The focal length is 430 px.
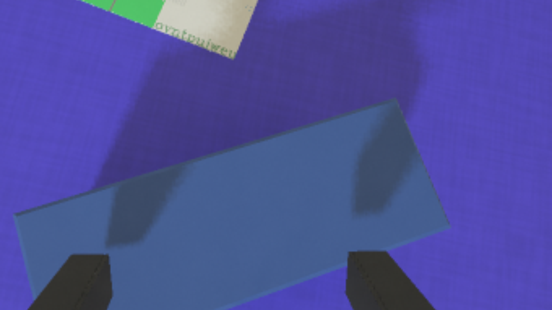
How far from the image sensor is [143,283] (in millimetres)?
122

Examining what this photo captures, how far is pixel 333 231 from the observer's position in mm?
138

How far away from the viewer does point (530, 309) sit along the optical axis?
8.94 inches

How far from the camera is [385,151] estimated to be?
5.85 inches

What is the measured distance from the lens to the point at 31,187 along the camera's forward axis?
189 mm

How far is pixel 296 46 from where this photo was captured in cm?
23.5

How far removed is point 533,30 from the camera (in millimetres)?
268

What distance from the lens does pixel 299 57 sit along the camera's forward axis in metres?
0.234
